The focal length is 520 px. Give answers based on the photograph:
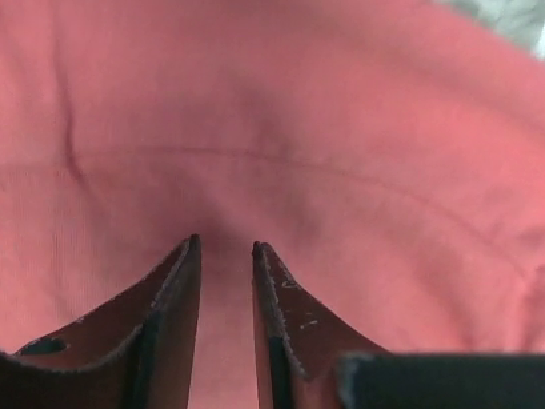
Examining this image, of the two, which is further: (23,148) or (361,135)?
(361,135)

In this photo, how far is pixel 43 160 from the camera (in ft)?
0.445

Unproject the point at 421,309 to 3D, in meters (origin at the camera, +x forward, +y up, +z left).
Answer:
(0.196, -0.039, -0.055)

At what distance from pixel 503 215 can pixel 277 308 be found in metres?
0.123

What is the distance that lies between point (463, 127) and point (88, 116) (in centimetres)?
11.8

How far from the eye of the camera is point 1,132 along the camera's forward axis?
0.129m

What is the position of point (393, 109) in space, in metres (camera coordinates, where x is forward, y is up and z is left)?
(0.164, 0.030, -0.038)

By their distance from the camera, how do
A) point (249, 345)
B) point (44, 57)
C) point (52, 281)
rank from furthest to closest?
point (249, 345), point (52, 281), point (44, 57)

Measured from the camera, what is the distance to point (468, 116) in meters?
0.174

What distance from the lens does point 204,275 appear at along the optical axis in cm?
16.3

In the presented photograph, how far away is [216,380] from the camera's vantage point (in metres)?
0.179

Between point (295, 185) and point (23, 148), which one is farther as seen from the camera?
point (295, 185)

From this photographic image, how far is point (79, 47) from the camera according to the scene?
129 millimetres

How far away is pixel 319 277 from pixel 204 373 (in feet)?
0.166

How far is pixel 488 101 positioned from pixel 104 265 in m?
0.133

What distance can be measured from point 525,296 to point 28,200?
18.3cm

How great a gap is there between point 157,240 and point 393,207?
3.10 inches

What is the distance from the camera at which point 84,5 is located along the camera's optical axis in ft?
0.412

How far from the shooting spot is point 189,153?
0.485 ft

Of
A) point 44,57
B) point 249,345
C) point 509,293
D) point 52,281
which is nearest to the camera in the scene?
point 44,57

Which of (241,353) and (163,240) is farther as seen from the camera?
(241,353)

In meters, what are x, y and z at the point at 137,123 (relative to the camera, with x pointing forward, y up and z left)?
(0.140, 0.022, 0.037)

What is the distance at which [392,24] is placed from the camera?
0.153 m
